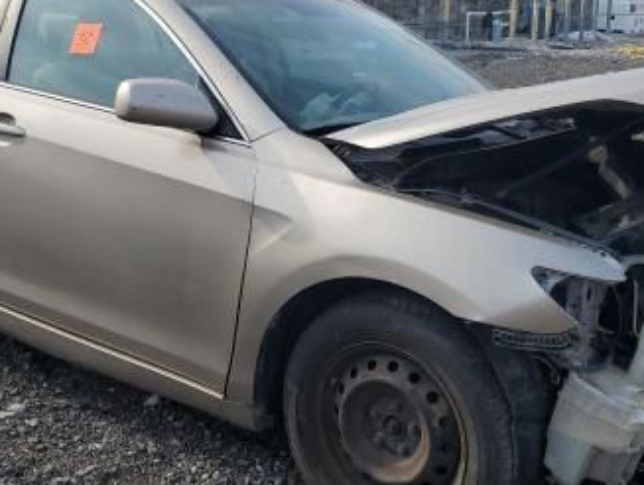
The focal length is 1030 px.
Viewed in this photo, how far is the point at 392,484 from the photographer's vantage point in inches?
117

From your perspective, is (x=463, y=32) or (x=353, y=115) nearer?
(x=353, y=115)

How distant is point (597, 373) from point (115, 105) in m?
1.64

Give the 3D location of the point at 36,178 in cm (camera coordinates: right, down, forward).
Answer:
(-97, -22, 349)

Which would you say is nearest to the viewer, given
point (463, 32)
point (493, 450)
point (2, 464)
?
point (493, 450)

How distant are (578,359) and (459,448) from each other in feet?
1.31

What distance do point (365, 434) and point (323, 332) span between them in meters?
0.32

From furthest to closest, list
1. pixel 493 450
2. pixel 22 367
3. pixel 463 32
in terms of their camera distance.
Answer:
pixel 463 32 > pixel 22 367 > pixel 493 450

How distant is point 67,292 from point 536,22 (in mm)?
26215

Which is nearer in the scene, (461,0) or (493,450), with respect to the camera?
(493,450)

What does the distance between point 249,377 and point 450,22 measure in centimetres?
2553

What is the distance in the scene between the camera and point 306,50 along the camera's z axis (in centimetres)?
363

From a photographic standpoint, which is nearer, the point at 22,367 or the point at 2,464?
the point at 2,464

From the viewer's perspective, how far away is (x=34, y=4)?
12.4 ft

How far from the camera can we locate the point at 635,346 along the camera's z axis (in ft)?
10.1

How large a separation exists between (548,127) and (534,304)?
37.2 inches

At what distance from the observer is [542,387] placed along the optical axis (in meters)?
2.85

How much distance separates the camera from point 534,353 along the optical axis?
276 cm

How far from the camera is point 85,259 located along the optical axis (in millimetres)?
3392

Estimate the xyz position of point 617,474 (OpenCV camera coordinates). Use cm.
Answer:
(79, 62, 283)

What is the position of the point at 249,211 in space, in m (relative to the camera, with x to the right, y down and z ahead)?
(-0.22, -0.09, 3.05)

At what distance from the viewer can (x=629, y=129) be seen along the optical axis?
3271 mm

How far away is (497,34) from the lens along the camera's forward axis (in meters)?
27.4
